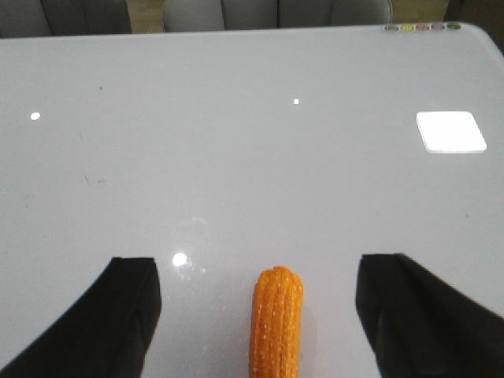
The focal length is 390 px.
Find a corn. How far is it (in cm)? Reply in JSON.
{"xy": [276, 331], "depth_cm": 33.0}
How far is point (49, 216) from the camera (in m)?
0.478
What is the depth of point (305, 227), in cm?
44.8
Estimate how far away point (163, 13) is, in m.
0.820
